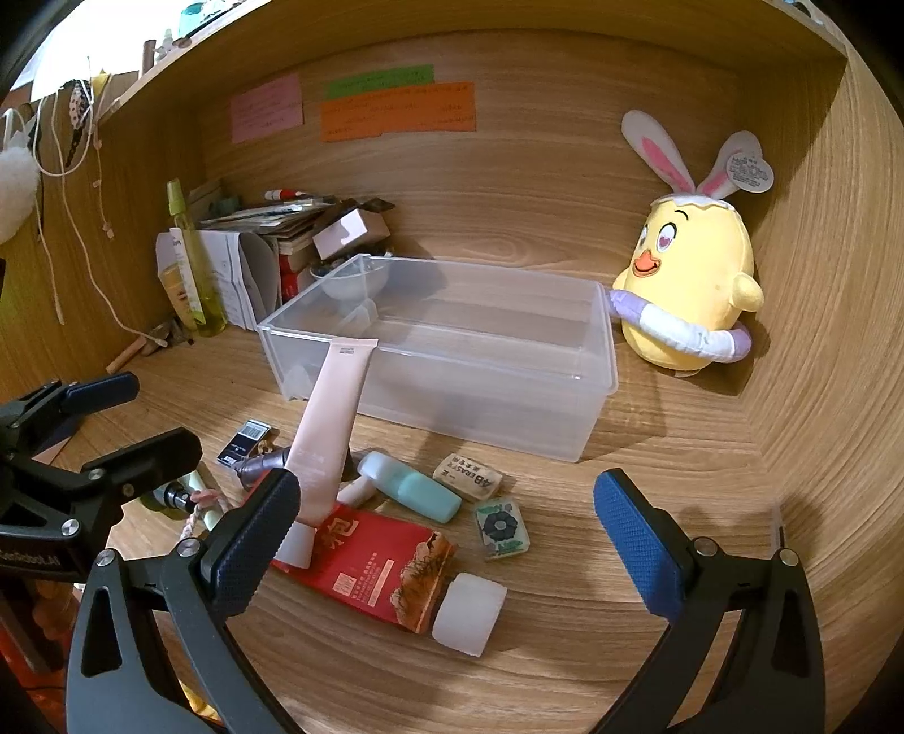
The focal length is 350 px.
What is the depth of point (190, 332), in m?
0.41
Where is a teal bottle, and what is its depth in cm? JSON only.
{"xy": [415, 491], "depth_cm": 20.6}
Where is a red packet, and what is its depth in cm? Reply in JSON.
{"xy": [372, 571], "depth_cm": 15.1}
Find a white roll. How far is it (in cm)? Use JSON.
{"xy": [468, 612], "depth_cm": 12.5}
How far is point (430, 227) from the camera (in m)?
0.42
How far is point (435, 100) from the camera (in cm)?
31.8
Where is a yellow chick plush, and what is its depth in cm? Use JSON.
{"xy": [689, 294], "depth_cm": 23.3}
